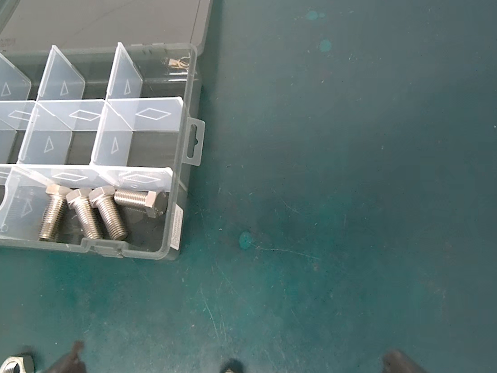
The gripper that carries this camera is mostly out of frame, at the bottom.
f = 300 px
Q1. gripper pushed 0.5 meters where it points... still short of the dark grey plastic organizer case at column 108, row 96? Reply YES or NO.
A1. NO

Q2. gripper pushed 0.4 meters where it points... still short of the thin silver screw at column 102, row 194? Reply YES or NO.
A2. NO

Q3. Do I correct left or right to get aligned with the dark grey plastic organizer case at column 108, row 96?
A3. Pretty sure it's left.

